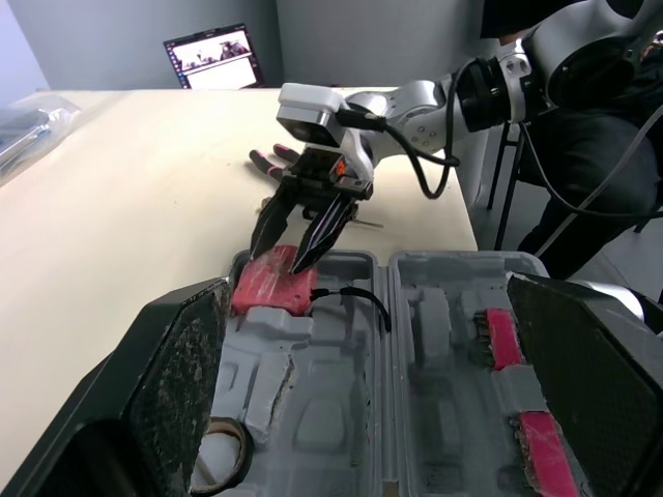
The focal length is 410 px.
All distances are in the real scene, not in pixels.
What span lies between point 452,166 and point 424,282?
0.343ft

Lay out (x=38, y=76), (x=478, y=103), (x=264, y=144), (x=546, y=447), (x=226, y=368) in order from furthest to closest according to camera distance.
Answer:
(x=38, y=76) > (x=264, y=144) > (x=478, y=103) > (x=226, y=368) > (x=546, y=447)

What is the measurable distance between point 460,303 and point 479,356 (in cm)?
4.5

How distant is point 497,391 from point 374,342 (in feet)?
0.25

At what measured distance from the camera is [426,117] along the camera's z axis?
0.33 metres

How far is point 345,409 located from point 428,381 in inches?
2.03

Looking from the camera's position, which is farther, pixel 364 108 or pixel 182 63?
pixel 182 63

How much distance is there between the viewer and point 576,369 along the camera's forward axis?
76 mm

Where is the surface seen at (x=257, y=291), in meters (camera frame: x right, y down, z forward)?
(-0.057, 0.031, 0.301)

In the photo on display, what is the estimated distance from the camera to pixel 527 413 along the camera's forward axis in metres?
0.21

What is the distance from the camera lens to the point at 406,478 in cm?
18.9

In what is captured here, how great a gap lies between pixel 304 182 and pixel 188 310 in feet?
0.85

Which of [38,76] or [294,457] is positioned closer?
[294,457]

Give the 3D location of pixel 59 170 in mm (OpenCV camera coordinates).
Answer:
(-365, -105, 536)

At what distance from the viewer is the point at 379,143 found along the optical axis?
0.33m

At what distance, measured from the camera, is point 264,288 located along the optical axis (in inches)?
11.93

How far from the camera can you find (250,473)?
20.7cm

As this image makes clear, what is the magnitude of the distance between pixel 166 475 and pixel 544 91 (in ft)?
1.10

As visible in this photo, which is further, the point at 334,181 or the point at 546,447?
the point at 334,181

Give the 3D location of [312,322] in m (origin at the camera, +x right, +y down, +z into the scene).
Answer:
(-0.016, 0.050, 0.282)

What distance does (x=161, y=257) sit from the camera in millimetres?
371

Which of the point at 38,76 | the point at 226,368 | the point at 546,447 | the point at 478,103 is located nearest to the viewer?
the point at 546,447

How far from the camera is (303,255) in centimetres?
30.2
